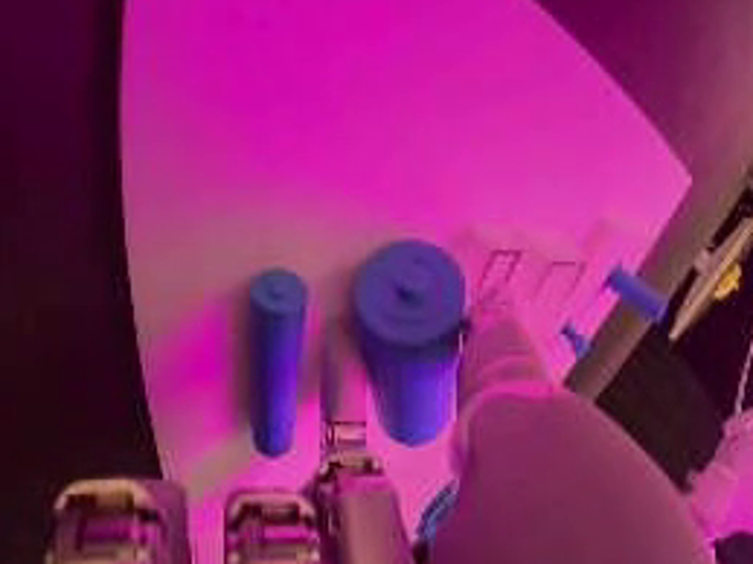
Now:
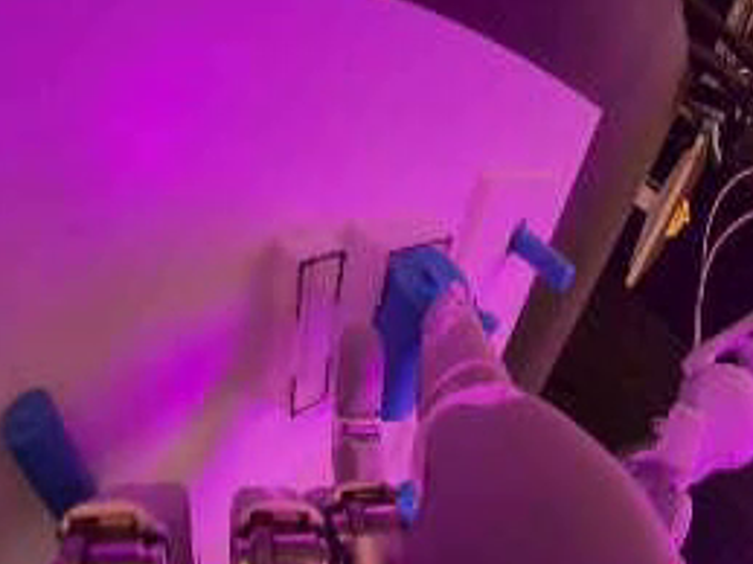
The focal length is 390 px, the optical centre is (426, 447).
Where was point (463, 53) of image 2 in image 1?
[619, 116]
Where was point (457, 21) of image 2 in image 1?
[622, 90]
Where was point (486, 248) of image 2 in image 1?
[592, 279]
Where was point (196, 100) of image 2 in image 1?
[464, 93]
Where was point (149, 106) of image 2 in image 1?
[436, 82]
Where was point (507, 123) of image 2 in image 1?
[630, 177]
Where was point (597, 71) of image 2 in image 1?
[698, 144]
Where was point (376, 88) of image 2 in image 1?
[564, 129]
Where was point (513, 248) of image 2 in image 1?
[609, 283]
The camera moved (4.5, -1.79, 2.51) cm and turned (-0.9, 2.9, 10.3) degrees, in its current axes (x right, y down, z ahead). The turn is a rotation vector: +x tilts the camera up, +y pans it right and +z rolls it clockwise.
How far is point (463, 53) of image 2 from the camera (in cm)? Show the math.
Same point in image 1: (619, 116)
Lens distortion: too large to triangulate
Depth ≈ 12.2 cm
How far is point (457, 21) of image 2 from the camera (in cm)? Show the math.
Same point in image 1: (622, 90)
Lens distortion: too large to triangulate
Depth ≈ 11.1 cm
